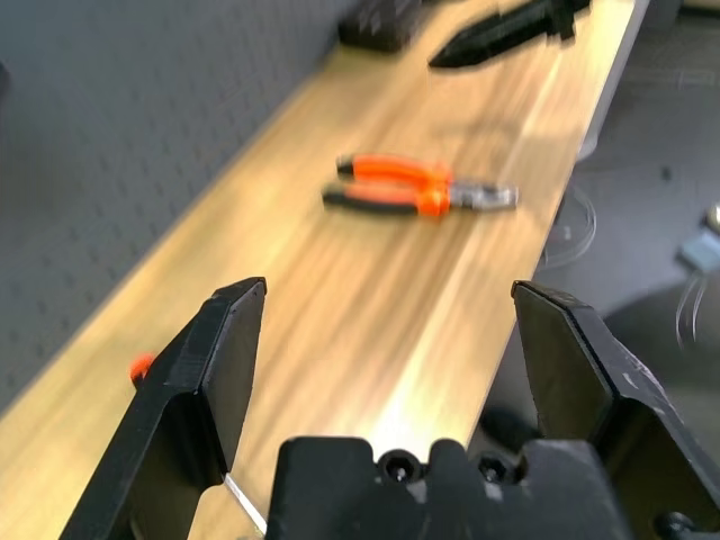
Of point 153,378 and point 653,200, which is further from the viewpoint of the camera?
point 653,200

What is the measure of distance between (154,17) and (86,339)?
0.23 meters

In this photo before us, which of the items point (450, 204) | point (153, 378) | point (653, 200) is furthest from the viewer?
point (653, 200)

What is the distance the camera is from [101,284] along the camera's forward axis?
1.092 feet

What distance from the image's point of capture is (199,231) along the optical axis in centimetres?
37.5

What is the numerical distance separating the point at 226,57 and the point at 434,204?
21.3 centimetres

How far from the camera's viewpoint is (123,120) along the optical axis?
307mm

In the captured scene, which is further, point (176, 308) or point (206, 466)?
point (176, 308)

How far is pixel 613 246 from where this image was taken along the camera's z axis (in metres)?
1.01

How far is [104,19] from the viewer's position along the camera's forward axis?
0.902ft

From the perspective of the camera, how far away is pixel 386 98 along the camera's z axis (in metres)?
0.45

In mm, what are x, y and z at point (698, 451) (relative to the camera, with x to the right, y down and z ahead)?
(51, 28, 66)

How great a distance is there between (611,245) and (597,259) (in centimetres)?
5.3

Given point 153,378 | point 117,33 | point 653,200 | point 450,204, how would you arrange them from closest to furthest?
point 153,378
point 117,33
point 450,204
point 653,200

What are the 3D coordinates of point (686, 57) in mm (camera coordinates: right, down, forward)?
(998, -635, 1338)

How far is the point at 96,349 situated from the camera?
0.32m

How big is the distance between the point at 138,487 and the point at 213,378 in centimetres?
2.4

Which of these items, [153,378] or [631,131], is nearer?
[153,378]

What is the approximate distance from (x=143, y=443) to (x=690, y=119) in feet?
5.00

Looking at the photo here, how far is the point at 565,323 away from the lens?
93 millimetres

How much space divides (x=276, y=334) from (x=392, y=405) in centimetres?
9.5

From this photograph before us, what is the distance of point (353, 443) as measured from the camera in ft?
0.20

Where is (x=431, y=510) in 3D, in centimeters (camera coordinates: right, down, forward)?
(0.9, 2.9, 5.2)
